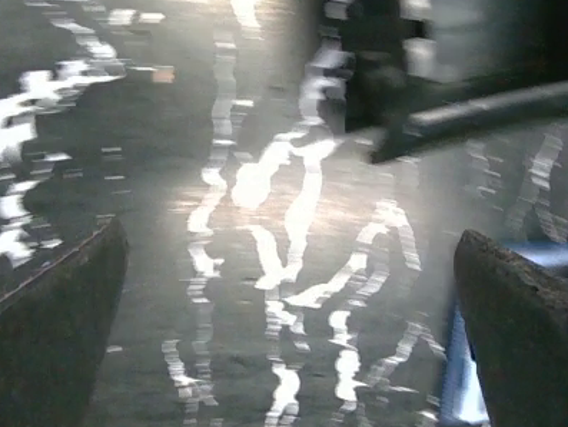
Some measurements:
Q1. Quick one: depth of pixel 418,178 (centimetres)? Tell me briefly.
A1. It's roughly 28.0cm from the lens.

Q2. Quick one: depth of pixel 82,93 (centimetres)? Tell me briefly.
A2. It's roughly 23.3cm from the lens.

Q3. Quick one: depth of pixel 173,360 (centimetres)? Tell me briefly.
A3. It's roughly 27.7cm from the lens.

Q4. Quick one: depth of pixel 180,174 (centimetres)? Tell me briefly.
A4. It's roughly 25.2cm from the lens.

